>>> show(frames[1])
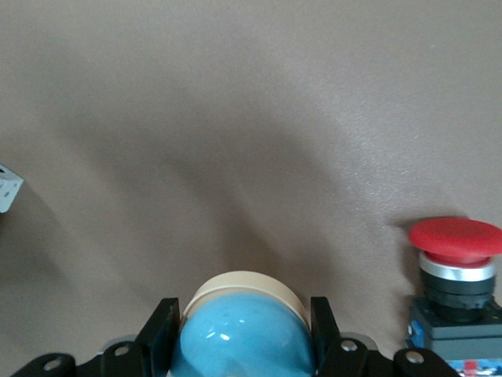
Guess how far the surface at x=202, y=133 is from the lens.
16.7 cm
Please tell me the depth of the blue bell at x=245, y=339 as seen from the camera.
12.6 cm
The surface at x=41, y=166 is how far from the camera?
17.8 cm
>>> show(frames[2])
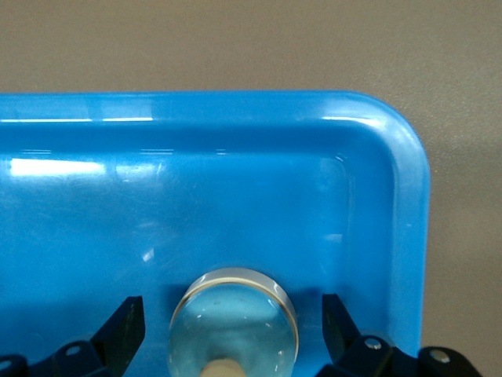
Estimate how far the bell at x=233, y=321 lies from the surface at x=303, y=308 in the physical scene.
4.5 cm
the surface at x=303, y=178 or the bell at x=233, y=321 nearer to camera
The bell at x=233, y=321
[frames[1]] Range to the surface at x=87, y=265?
18.1 cm
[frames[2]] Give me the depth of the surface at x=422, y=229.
12.0 cm
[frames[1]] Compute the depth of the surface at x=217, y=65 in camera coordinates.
16.2 cm
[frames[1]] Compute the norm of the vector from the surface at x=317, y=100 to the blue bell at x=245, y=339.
10.6 cm
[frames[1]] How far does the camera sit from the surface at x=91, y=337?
18.6 cm
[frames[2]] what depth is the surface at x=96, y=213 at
16.1 cm
